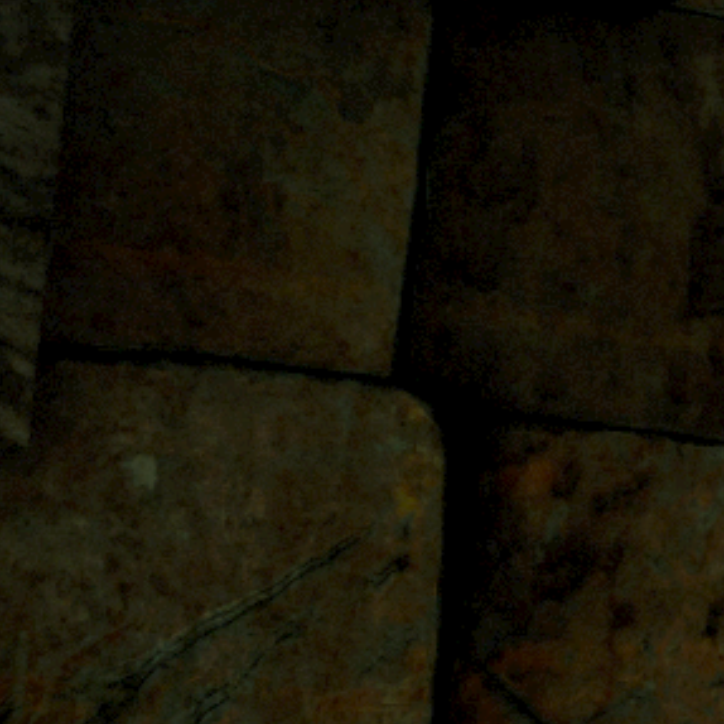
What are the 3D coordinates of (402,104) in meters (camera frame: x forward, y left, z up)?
(1.11, -0.05, 0.36)

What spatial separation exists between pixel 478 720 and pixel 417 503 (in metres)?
0.32

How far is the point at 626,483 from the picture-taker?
1.26m

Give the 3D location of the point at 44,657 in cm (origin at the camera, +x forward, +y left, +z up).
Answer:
(96, 39, -36)

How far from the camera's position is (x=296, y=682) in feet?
3.55

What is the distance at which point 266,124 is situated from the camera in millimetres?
1042

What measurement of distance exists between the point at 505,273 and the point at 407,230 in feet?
0.53

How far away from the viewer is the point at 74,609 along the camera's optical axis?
3.20ft

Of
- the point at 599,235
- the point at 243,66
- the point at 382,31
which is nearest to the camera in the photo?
the point at 243,66

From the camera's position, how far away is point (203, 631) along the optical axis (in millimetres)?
1033

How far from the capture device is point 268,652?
107 cm

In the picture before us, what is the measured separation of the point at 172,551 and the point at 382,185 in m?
0.56

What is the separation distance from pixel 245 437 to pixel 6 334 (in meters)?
0.33

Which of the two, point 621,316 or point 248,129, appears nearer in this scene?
point 248,129

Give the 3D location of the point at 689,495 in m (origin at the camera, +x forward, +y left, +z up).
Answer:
(1.30, -0.49, -0.20)

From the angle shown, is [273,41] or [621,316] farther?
[621,316]

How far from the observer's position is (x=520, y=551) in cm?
120

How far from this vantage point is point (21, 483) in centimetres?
95

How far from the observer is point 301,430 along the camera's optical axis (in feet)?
3.52

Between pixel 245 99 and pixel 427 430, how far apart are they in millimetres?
510

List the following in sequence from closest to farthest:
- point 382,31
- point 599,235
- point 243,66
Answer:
point 243,66 → point 382,31 → point 599,235

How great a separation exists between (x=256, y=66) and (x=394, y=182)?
24 centimetres

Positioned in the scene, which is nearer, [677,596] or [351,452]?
[351,452]
